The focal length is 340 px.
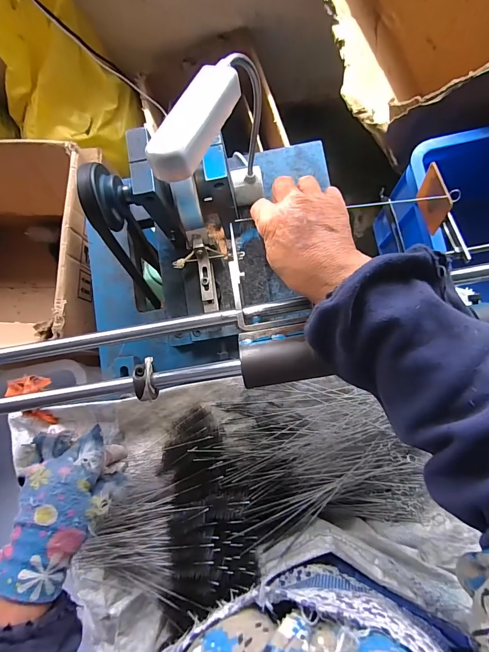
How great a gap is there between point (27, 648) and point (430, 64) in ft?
4.39

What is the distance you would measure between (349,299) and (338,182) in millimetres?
1057

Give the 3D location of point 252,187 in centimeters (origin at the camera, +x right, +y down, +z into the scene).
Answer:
(0.9, -15.5, 38.5)

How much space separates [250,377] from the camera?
0.29 meters

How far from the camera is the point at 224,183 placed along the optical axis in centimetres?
29.9

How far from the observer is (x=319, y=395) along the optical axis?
0.39m

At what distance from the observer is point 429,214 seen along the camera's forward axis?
34.1cm

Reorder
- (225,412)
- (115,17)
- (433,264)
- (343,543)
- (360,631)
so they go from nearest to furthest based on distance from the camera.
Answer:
(360,631), (433,264), (343,543), (225,412), (115,17)

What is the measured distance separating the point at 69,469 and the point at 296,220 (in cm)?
28.2

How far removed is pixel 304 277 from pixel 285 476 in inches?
8.90

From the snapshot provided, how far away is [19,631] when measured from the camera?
0.25m

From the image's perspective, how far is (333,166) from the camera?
1144mm

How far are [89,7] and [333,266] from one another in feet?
3.14

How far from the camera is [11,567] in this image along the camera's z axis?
0.27 meters

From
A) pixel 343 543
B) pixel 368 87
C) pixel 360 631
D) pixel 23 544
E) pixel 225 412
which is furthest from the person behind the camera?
pixel 368 87

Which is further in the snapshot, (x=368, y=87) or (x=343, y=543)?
(x=368, y=87)

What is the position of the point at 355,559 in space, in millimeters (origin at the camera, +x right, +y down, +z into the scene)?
(107, 225, 330)

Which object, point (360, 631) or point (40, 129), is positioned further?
point (40, 129)

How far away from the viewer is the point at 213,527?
1.017 feet

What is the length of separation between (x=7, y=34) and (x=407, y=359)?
3.210 feet

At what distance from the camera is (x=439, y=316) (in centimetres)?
22.9

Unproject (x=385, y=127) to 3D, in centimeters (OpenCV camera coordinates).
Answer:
(23.5, -33.1, 57.3)

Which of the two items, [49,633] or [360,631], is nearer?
[360,631]
